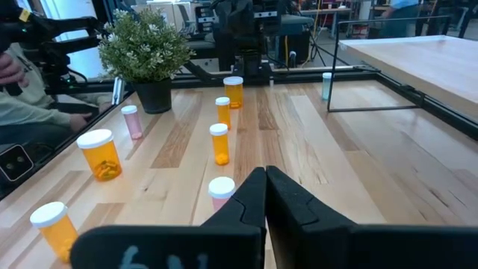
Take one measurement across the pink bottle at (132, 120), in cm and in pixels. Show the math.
True size ~ 6.6 cm
Opposite edges: (127, 105), (139, 137)
Size in pixels = sqrt((139 - 127)**2 + (137 - 105)**2) = 34 px
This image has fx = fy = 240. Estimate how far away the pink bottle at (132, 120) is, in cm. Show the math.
Distance from the camera = focal length * true size / size in pixels = 240 * 6.6 / 34 = 46.6 cm
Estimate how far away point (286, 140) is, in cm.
43.6
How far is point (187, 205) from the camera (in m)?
0.306
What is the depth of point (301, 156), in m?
0.389
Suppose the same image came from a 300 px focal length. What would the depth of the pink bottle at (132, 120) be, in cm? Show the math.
Distance from the camera = focal length * true size / size in pixels = 300 * 6.6 / 34 = 58.2 cm
